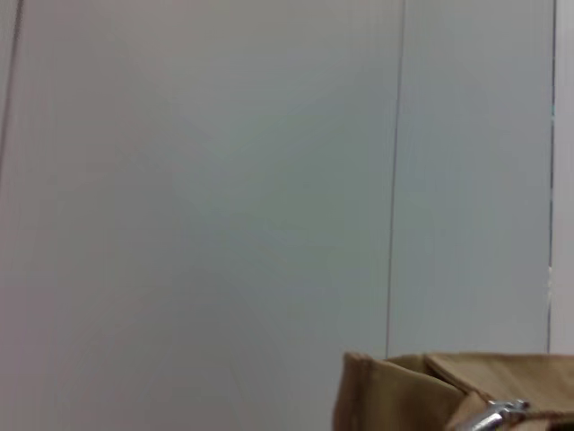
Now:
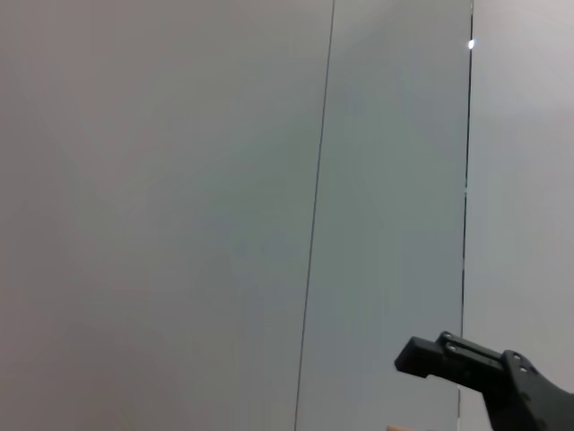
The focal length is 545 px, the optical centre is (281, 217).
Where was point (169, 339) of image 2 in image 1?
[268, 270]
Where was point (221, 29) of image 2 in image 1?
out of view
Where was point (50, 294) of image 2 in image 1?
[163, 232]
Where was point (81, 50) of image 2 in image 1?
[169, 0]
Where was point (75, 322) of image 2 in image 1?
[186, 256]
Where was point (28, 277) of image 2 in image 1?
[143, 216]
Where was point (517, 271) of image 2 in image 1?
out of view
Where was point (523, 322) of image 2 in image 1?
out of view
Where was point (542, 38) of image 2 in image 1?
out of view
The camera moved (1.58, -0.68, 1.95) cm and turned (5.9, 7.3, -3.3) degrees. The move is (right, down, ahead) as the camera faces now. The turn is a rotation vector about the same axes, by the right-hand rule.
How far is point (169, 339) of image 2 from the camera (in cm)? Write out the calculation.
Same point in image 1: (268, 270)
Lens distortion: small
Without the rotation = (268, 270) rotated by (-5.9, -7.3, 3.3) degrees = (192, 326)
Parallax in x = 192 - 169 = 23 px
Pixels from centre = 192 - 281 = -89 px
Depth = (focal length * move right - pixels from centre * move ahead) / parallax = (545 * 1.58 - (-89) * 1.95) / 23 = (861.1 - (-173.55)) / 23 = 1034.65 / 23 = 45.0 cm
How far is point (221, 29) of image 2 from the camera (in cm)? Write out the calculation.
Same point in image 1: out of view, so can't triangulate
Depth: about 51.3 cm
